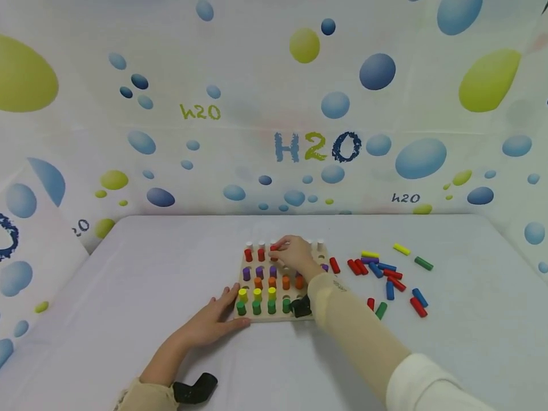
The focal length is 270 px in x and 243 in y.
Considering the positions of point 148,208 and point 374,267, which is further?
point 148,208

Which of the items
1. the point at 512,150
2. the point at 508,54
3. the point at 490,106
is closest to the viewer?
the point at 508,54

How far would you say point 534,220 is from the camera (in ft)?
1.859

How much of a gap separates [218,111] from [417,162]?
1.573ft

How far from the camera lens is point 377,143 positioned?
603 mm

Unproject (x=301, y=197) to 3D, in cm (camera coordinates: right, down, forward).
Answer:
(7.4, -2.3, 73.8)

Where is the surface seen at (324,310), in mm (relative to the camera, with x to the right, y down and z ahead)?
(70, 161, 372)

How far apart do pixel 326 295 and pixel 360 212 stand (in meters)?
0.432

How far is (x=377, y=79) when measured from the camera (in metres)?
0.504

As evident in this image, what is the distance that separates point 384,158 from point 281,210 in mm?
317

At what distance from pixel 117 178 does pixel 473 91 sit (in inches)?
32.10

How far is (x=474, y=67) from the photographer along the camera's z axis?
1.536 feet

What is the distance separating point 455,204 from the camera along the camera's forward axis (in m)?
0.722

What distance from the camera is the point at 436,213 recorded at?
74.2 cm

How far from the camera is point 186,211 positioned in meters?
0.787

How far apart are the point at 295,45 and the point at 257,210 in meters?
0.452

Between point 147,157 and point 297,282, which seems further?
point 147,157

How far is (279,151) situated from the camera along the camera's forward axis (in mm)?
627

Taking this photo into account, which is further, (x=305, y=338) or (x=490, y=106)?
(x=490, y=106)

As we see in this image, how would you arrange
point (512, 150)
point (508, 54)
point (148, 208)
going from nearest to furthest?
point (508, 54) → point (512, 150) → point (148, 208)

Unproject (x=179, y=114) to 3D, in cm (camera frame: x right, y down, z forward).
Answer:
(-18.8, -20.4, 59.0)

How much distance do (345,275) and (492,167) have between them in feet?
1.653

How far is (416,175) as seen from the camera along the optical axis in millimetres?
661
